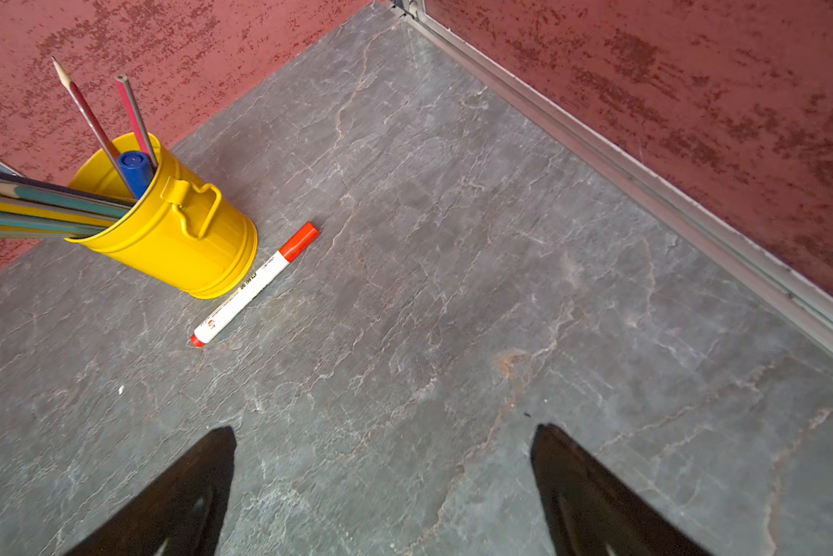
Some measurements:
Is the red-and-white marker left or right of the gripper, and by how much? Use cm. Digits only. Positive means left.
11.5
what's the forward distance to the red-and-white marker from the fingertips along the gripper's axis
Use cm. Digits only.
18.9
